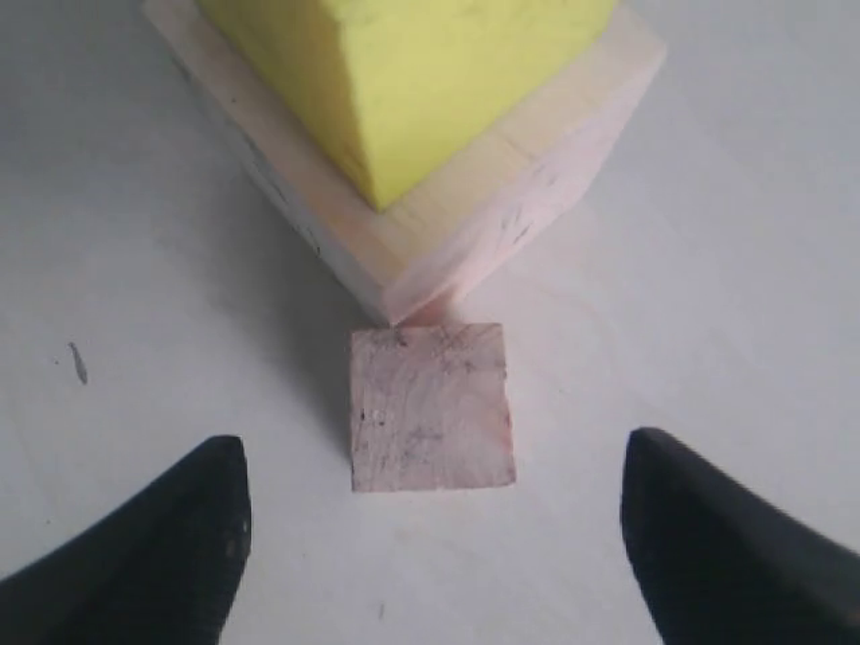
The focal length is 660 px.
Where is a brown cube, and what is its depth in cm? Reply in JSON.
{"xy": [432, 417], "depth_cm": 15.7}
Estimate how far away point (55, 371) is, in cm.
20.4
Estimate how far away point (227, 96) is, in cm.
13.7
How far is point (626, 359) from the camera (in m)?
0.20
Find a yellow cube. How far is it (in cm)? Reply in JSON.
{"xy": [393, 81], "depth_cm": 9.0}
